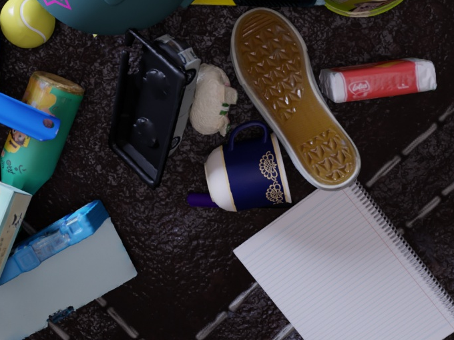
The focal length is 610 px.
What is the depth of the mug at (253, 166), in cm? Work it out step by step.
Edge pixels: (245, 122), (262, 207)
Actual size across the line of sight: about 10.2 cm
Apparent size = sqrt((262 - 245)^2 + (207 - 122)^2) = 87 px
Depth = focal length * actual size / apparent size = 610 * 10.2 / 87 = 71.5 cm
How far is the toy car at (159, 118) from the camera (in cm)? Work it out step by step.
Edge pixels: (171, 36), (142, 179)
Actual size across the line of sight: about 16.8 cm
Apparent size = sqrt((171 - 142)^2 + (179 - 36)^2) = 146 px
Depth = focal length * actual size / apparent size = 610 * 16.8 / 146 = 70.2 cm
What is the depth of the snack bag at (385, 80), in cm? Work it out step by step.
Edge pixels: (319, 87), (435, 72)
Actual size across the line of sight: about 13.5 cm
Apparent size = sqrt((435 - 319)^2 + (87 - 72)^2) = 117 px
Depth = focal length * actual size / apparent size = 610 * 13.5 / 117 = 70.4 cm
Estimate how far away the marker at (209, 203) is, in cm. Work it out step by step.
Edge pixels: (186, 198), (290, 206)
Actual size across the line of sight: about 13.1 cm
Apparent size = sqrt((290 - 186)^2 + (206 - 198)^2) = 104 px
Depth = focal length * actual size / apparent size = 610 * 13.1 / 104 = 76.8 cm
